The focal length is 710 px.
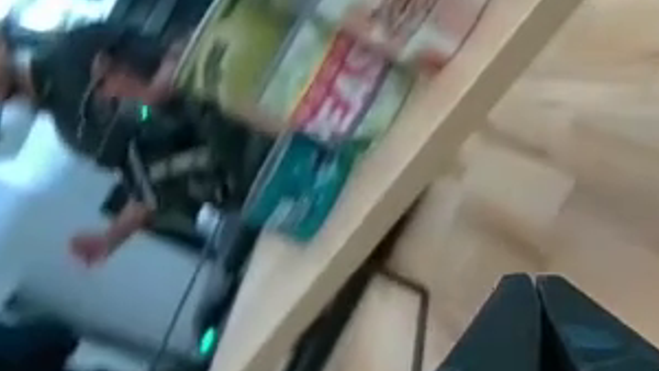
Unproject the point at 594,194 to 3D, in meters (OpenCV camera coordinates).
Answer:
(0.161, 0.005, 0.414)

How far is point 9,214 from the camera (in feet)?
14.58

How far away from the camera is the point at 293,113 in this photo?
0.33 meters

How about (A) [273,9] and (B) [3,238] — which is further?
(B) [3,238]

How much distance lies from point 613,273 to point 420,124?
153 mm

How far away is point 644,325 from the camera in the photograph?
314 mm

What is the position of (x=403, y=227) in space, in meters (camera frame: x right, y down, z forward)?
(0.081, 0.045, 0.760)

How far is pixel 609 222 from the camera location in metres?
0.38

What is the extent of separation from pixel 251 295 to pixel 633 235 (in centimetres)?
23.4

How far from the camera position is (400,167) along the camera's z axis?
27.5 centimetres

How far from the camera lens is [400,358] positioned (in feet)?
1.91

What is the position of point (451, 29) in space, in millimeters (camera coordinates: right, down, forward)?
(49, -62, 278)

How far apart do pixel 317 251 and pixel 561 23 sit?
0.549 ft

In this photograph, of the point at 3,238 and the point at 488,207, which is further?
the point at 3,238

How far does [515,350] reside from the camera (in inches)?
3.00

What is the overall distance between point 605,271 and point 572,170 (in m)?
0.11

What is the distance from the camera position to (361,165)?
343 mm

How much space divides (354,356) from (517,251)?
0.914 feet

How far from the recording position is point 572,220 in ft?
1.40

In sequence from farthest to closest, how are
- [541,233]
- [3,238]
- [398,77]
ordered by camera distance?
[3,238] > [541,233] > [398,77]

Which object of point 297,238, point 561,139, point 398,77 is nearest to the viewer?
point 398,77

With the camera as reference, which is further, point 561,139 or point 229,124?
point 229,124
